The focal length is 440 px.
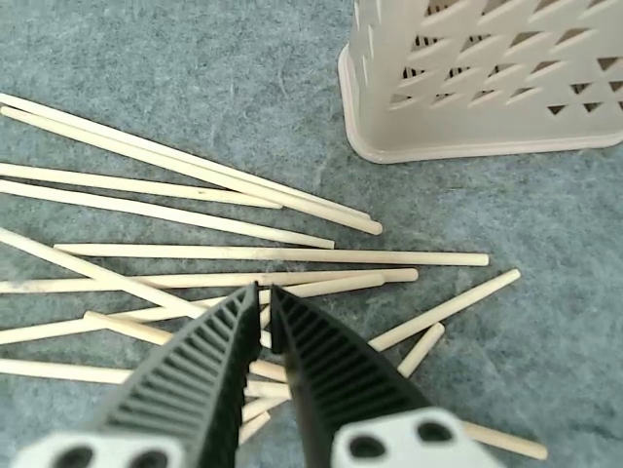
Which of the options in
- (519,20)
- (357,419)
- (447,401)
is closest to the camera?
(357,419)

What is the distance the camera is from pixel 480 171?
0.699 ft

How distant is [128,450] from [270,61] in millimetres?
204

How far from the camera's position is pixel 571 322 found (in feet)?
0.64

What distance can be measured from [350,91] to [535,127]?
0.285 ft

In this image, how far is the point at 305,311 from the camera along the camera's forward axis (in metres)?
0.12

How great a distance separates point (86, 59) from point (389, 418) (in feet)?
0.78

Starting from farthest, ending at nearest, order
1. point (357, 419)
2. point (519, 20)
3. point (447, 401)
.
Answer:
point (447, 401) → point (519, 20) → point (357, 419)

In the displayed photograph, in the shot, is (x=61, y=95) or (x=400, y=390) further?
(x=61, y=95)

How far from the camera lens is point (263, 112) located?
8.75 inches

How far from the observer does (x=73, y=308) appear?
19.4cm

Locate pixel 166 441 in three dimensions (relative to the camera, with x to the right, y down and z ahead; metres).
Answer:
(-0.023, 0.033, 0.071)

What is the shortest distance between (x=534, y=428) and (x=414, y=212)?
4.11 inches

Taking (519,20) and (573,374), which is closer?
(519,20)

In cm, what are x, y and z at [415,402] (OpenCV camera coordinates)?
(2.0, 3.2, 8.5)

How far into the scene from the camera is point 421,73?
15.4 centimetres

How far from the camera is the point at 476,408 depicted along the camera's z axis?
0.607 feet

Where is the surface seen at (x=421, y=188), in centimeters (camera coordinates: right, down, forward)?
(5.3, -2.3, 21.1)

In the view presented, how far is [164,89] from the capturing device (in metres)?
0.23

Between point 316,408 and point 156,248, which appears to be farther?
point 156,248

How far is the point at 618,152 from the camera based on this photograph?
217 millimetres

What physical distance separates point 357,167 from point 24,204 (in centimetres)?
15.9

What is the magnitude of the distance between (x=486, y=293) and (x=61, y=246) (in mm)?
192
